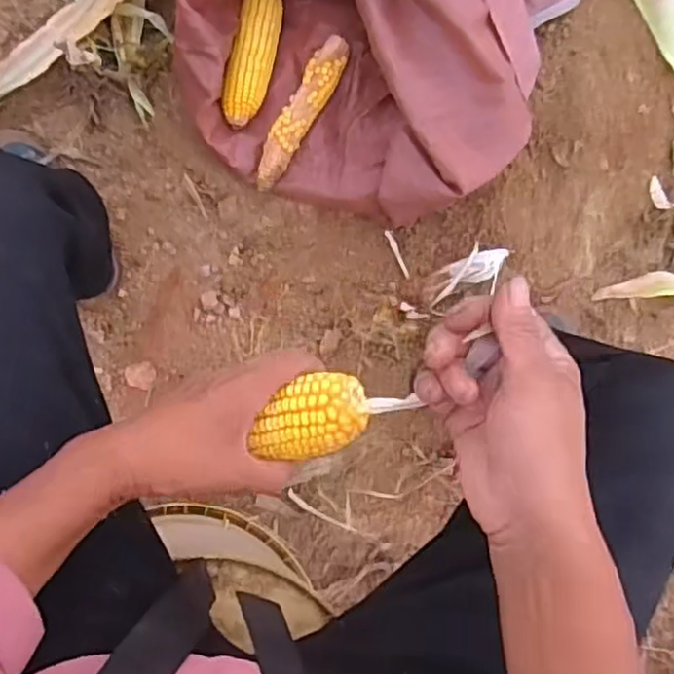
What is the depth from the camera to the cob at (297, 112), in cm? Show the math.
Edges: (343, 38), (258, 187)
Actual span across the view ~ 20.9 cm
Span in pixels = sqrt((343 - 258)**2 + (187 - 38)**2) = 172 px
Focal length ~ 690 px
Distance = focal length * actual span / span in pixels = 690 * 20.9 / 172 = 83.8 cm
